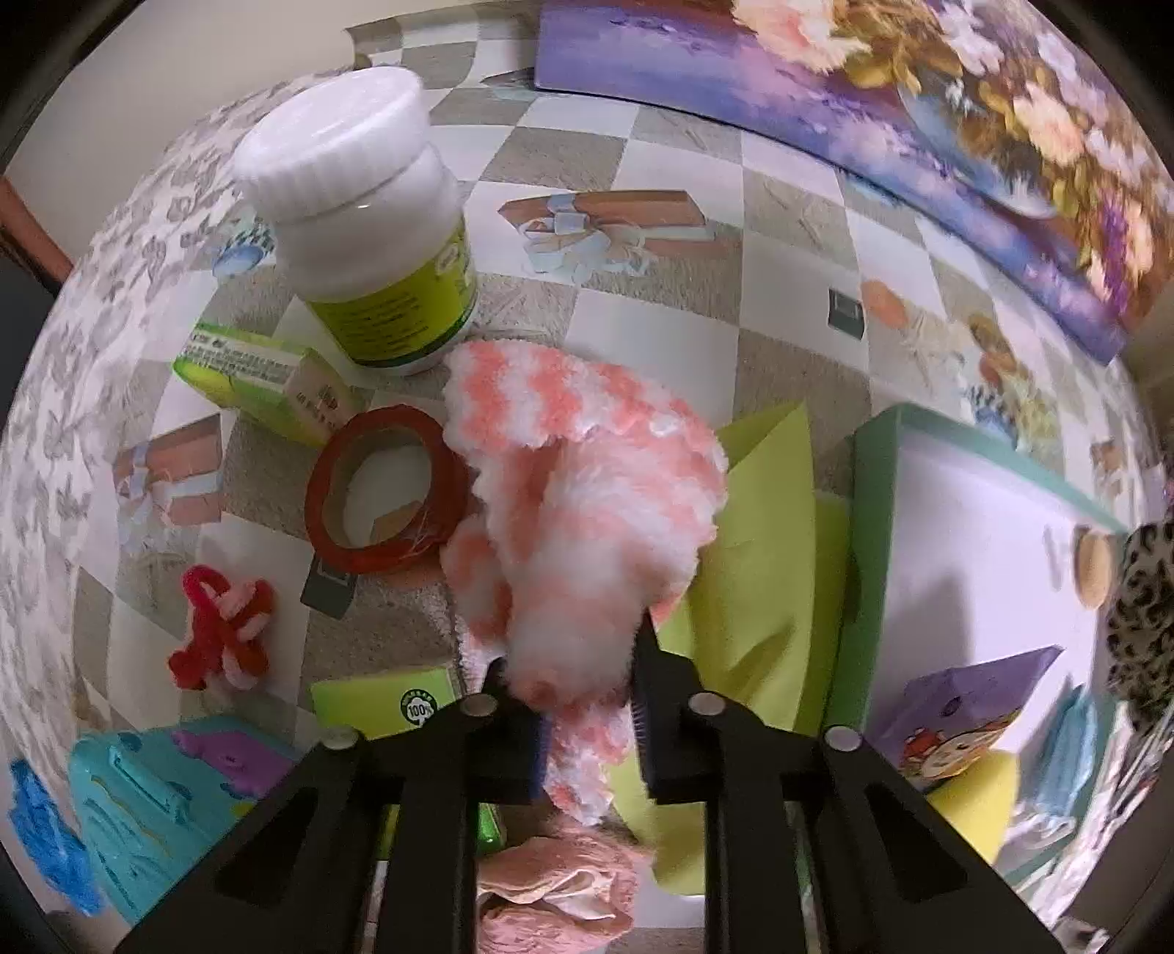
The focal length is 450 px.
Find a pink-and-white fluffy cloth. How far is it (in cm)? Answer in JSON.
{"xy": [601, 478], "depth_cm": 9.6}
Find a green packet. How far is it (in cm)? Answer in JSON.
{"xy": [389, 704], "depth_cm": 10.9}
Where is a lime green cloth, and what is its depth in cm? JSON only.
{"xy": [756, 621], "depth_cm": 11.8}
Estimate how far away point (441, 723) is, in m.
0.073
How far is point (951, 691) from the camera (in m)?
0.095
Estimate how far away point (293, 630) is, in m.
0.131
